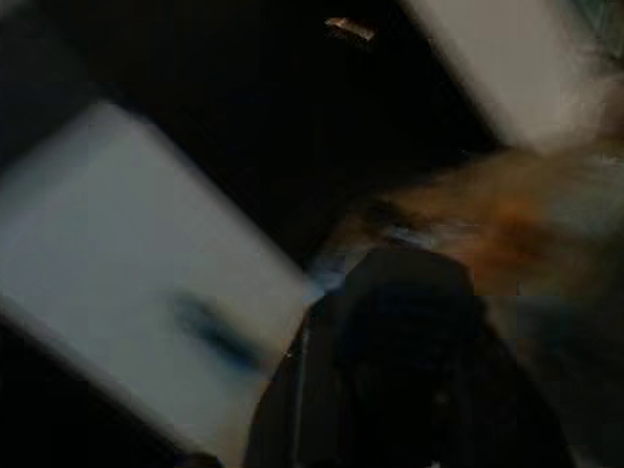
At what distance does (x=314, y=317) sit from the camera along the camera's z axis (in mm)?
88

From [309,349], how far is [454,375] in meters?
0.02

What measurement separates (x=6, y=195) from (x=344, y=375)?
867 mm

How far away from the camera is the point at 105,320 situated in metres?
0.82

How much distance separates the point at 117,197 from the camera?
2.847 feet

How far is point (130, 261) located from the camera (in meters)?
0.86

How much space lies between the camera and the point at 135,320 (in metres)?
0.84

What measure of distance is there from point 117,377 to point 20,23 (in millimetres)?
559

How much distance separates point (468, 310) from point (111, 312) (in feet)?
2.69

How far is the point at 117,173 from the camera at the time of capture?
87.6 centimetres

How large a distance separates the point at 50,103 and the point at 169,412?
50.3 centimetres

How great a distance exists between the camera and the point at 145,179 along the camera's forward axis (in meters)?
0.89

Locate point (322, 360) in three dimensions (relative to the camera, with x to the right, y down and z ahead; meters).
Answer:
(0.001, 0.018, 0.079)

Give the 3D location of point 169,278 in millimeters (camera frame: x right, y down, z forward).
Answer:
(-224, 70, 877)

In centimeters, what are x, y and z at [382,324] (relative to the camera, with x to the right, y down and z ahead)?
(1.0, 1.3, 7.7)

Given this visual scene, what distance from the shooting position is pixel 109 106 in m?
0.89

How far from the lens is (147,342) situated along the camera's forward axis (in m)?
0.84
